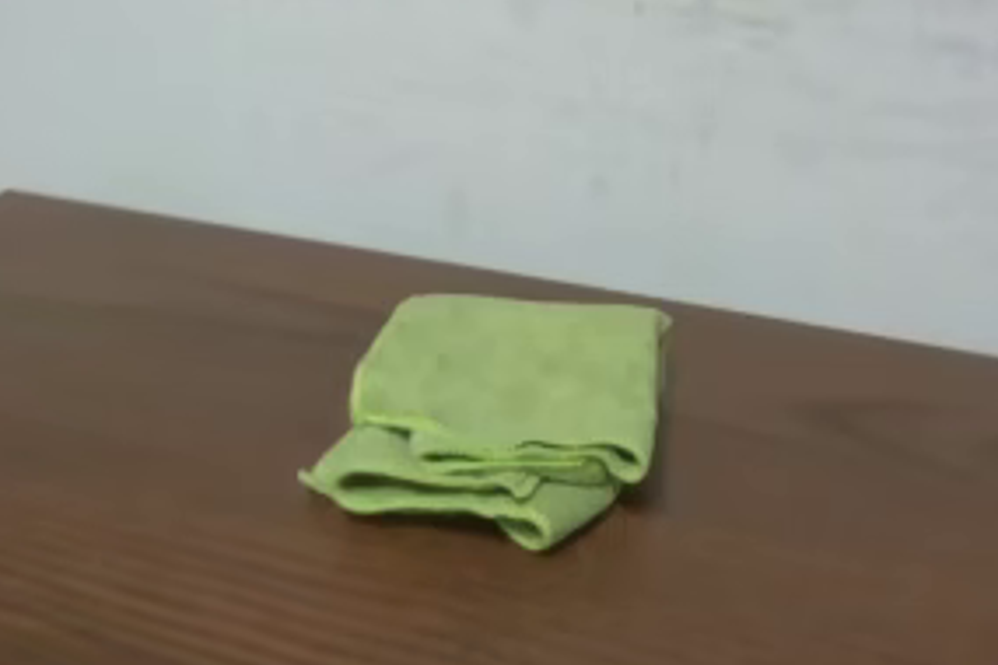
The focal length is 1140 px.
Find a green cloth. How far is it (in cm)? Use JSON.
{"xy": [506, 386], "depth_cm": 45.1}
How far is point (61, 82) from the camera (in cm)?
71.2
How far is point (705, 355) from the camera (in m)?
0.573
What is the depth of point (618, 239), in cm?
65.0
